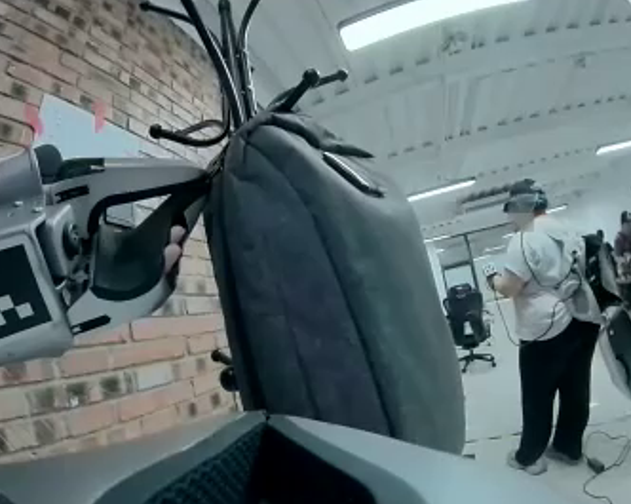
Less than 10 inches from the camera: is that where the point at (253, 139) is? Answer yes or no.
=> Yes
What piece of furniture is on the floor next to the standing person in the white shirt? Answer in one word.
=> Chair
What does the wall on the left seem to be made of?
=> Bricks
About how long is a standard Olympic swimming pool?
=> 50 metres
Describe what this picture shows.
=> A dark grey bag hangs from a black rack near a brick wall, with part of a gripper at the left and a person in a white shirt and headset standing in the room behind.
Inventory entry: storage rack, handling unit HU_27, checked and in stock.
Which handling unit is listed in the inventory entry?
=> The handling unit listed is HU_27.
